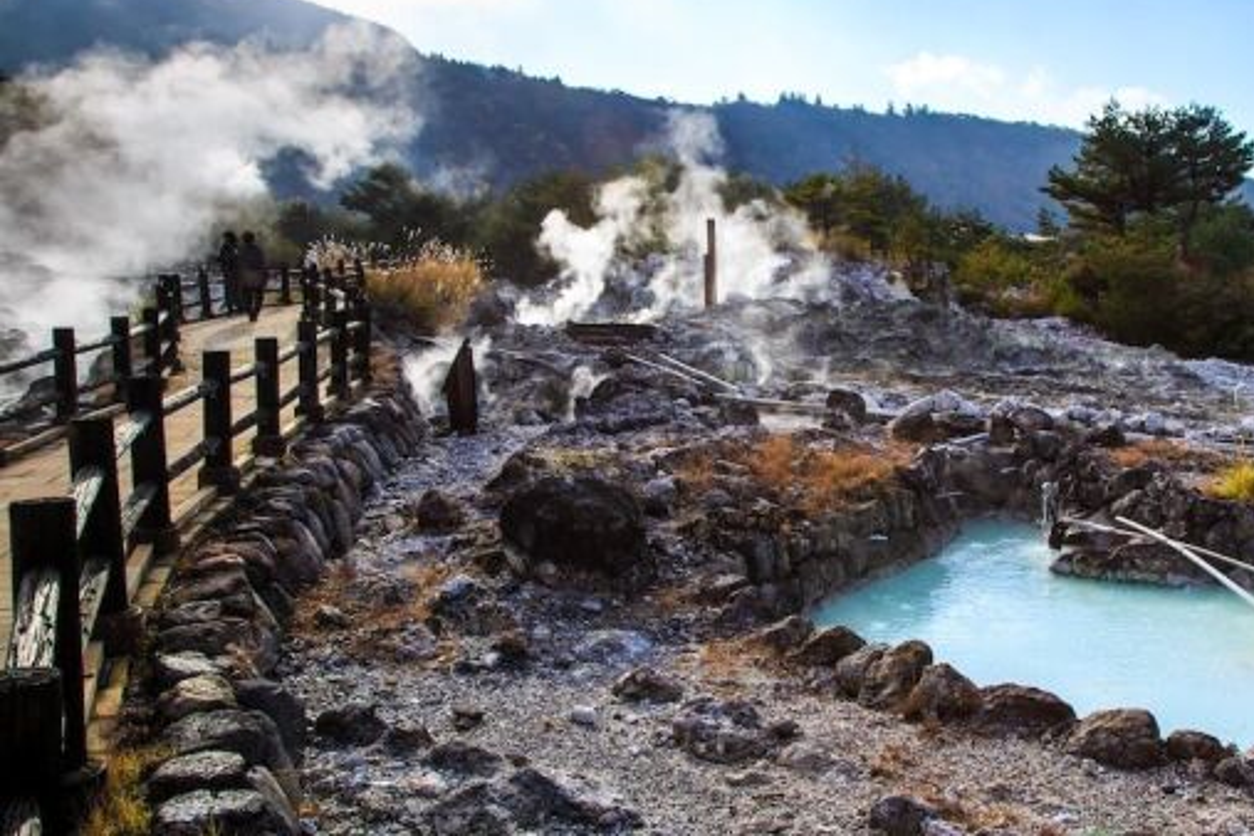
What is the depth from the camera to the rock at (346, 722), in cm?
439.5
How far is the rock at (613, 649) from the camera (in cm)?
587.9
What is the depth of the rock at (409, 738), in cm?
433.6
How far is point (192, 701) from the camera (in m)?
3.779
